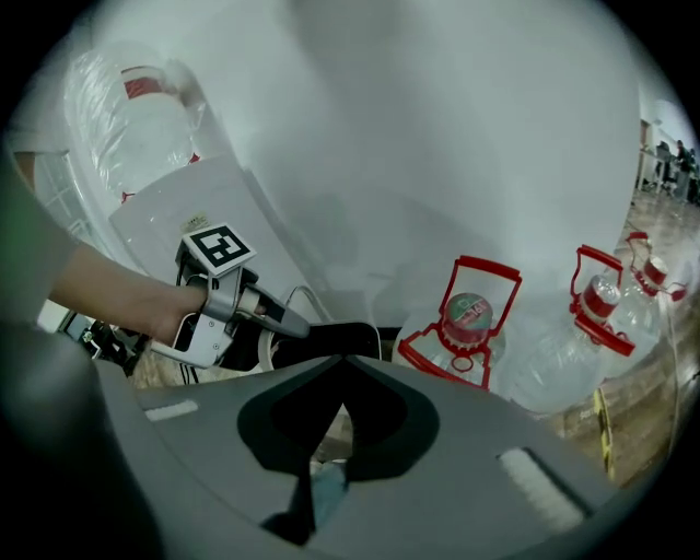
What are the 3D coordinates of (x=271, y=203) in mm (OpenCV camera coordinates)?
(-191, -179, 367)

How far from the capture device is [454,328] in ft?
0.582

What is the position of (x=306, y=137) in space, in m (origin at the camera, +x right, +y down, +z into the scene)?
(-0.079, -0.259, 0.249)

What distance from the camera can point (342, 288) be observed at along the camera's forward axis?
526 millimetres

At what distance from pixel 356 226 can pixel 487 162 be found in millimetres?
289

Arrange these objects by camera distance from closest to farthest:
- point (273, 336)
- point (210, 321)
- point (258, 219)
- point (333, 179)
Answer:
point (210, 321)
point (273, 336)
point (333, 179)
point (258, 219)

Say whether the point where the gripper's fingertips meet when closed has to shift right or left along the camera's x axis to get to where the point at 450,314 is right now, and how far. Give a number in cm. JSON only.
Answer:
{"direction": "right", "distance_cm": 13.2}

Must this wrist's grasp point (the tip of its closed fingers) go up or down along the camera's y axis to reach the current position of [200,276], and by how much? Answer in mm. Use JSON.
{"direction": "up", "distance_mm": 53}

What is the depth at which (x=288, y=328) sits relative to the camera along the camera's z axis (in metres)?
0.184

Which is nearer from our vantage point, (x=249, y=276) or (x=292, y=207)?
(x=249, y=276)

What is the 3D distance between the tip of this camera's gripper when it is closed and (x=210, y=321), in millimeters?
125

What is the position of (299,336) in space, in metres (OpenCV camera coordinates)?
(-0.063, 0.075, 0.196)

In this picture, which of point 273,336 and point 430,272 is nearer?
point 273,336

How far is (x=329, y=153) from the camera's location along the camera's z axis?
265 mm

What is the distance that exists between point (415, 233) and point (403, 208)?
0.208 feet

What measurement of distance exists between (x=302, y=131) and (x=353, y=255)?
29.7 centimetres

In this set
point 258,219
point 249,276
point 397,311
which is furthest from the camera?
point 397,311

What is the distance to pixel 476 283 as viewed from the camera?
209mm

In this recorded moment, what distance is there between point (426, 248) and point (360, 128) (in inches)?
10.95

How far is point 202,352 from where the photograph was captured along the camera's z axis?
0.111 meters

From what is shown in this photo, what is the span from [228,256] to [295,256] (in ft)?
0.997

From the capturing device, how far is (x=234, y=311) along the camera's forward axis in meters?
0.135

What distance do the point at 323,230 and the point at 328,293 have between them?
24.3 centimetres

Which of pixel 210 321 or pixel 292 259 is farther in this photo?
pixel 292 259

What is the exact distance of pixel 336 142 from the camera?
0.817ft

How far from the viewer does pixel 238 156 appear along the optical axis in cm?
29.0

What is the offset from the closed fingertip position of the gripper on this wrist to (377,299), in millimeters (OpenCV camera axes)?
(98, 20, 416)
